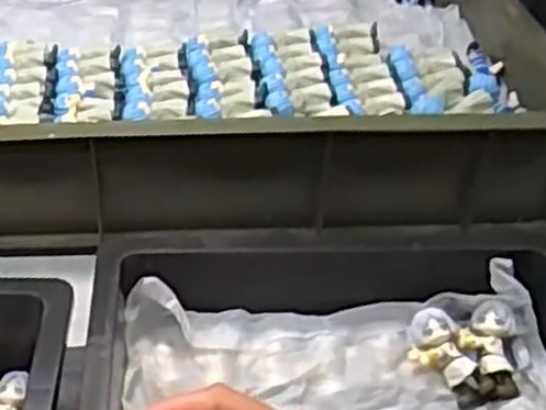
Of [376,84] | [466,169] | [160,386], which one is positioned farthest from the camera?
[376,84]

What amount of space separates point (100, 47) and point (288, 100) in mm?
187

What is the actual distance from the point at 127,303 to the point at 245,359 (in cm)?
8.4

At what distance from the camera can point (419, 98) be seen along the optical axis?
70.4cm

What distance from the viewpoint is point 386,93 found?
27.81 inches

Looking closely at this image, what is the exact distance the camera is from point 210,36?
0.78m

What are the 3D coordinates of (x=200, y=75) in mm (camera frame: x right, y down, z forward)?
(-63, -113, 724)

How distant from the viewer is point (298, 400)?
0.52 meters

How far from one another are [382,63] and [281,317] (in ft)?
0.92

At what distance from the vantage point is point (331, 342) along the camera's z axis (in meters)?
0.56

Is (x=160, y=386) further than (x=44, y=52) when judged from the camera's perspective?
No

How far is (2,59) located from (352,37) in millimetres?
322

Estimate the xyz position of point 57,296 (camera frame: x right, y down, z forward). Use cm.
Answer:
(-12.9, 5.5, 49.3)

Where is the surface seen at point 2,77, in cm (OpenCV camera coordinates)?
(-23.4, -11.0, 69.9)

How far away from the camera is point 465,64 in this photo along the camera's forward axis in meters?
0.75

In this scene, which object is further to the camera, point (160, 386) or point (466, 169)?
point (466, 169)

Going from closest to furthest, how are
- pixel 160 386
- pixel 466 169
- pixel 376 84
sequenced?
pixel 160 386 → pixel 466 169 → pixel 376 84

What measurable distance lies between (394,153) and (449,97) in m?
0.10

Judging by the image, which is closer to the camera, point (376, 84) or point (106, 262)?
point (106, 262)

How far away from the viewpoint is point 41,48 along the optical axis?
0.74 metres

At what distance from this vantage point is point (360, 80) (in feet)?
2.38

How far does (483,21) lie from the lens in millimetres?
785

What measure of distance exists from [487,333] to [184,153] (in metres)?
0.26
